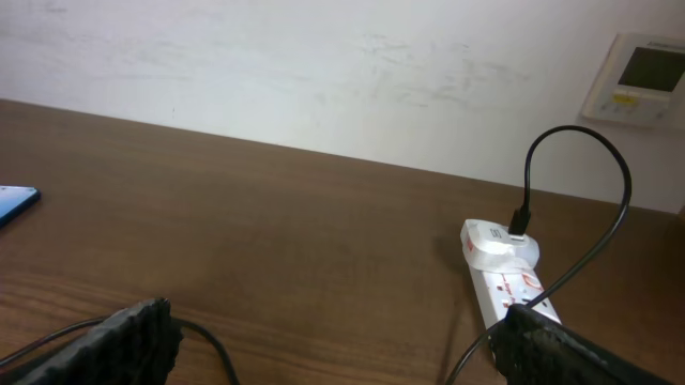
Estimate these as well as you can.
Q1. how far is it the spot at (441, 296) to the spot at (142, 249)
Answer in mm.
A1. 309

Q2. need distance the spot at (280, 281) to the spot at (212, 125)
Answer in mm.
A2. 400

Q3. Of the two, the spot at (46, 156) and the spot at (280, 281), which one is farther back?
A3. spot at (46, 156)

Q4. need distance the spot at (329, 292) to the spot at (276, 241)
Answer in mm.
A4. 94

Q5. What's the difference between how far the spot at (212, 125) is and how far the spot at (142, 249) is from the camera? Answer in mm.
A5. 282

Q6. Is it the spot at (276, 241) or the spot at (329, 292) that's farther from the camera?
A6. spot at (276, 241)

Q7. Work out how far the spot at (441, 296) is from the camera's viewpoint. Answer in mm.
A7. 354

